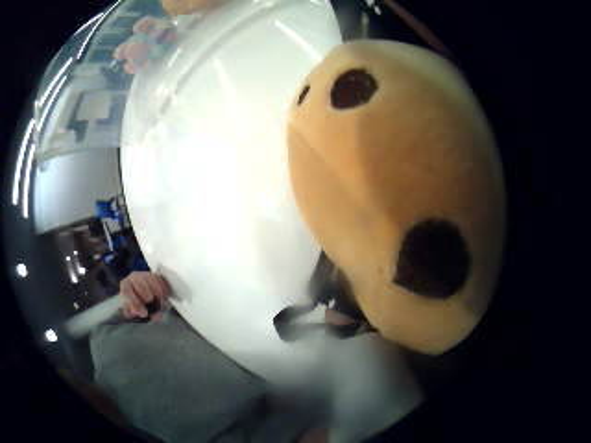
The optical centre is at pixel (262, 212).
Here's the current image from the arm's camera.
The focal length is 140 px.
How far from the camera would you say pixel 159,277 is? I'd say 21.2 cm.
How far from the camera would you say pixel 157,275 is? I'd say 21.4 cm.
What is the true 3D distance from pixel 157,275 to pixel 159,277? roughly 0.6 cm
